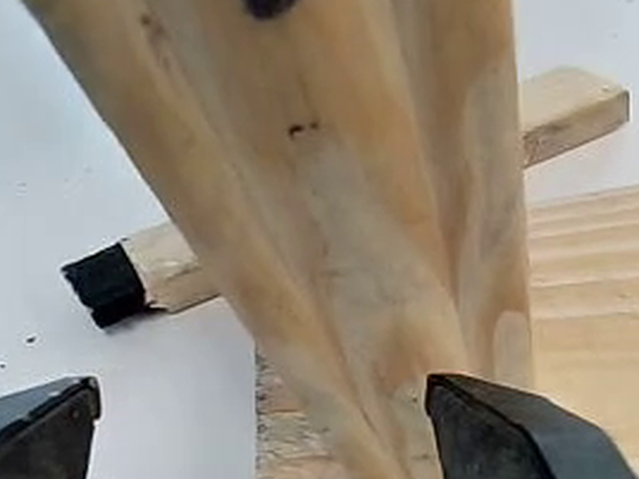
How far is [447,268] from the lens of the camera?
0.122 meters

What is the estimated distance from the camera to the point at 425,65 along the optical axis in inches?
4.00

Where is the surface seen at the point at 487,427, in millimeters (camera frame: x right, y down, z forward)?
(19, 21, 80)

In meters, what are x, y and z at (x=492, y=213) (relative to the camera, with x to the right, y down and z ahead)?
(0.027, -0.004, 0.118)

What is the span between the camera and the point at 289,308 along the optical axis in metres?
0.118

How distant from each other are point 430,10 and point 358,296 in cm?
4.3

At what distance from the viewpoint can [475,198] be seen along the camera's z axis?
11.6 centimetres

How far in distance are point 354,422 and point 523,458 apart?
0.067 meters

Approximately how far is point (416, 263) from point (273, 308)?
0.024m

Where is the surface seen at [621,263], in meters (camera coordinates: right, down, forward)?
(0.091, 0.009, 0.232)

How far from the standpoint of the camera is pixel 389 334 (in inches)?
4.86

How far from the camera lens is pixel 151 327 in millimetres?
273

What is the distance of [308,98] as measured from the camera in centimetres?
9.7

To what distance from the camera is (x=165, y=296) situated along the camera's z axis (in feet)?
0.896

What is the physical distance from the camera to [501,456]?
0.076m
